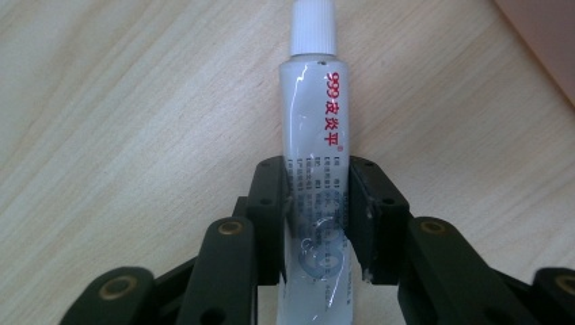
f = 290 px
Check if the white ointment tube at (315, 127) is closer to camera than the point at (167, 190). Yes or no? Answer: yes
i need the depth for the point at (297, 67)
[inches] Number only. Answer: 3.2
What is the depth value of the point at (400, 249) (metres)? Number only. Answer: 0.073
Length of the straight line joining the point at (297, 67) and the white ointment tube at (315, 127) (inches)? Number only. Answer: 0.7
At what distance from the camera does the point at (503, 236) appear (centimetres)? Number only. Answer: 10.9
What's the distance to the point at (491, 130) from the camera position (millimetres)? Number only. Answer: 104
